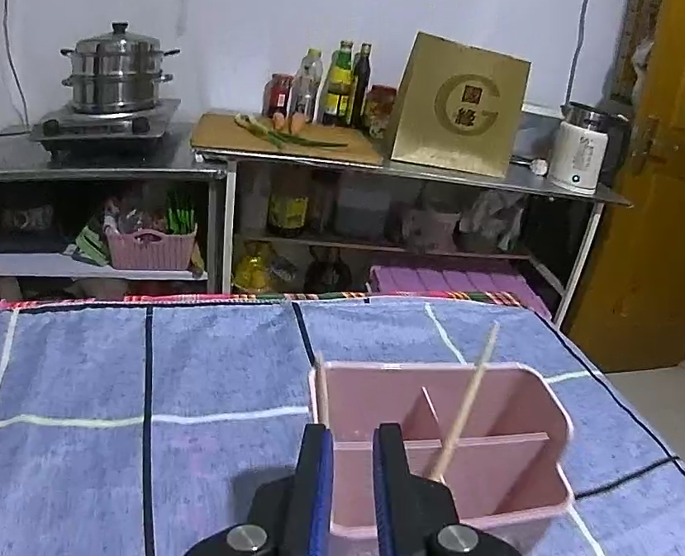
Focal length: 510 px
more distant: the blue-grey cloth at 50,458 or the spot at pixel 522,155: spot at pixel 522,155
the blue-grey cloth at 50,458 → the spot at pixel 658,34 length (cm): 166.7
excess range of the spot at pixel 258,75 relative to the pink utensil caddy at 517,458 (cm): 115.6
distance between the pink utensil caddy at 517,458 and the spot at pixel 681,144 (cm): 154.4
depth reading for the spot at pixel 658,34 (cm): 116.2
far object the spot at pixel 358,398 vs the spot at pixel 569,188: spot at pixel 569,188
